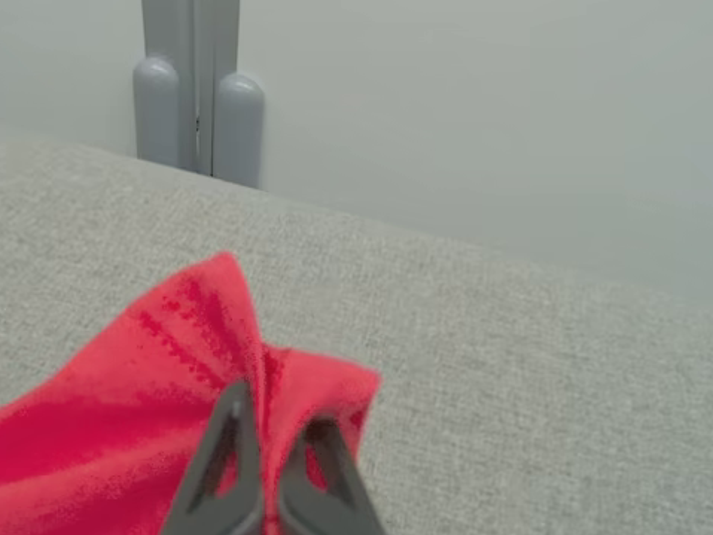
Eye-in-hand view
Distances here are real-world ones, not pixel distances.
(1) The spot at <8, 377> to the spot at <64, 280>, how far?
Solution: approx. 4.5 centimetres
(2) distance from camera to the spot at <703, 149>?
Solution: approx. 55.7 centimetres
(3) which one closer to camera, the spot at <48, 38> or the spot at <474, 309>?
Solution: the spot at <474, 309>
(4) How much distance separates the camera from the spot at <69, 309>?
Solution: approx. 22.4 centimetres
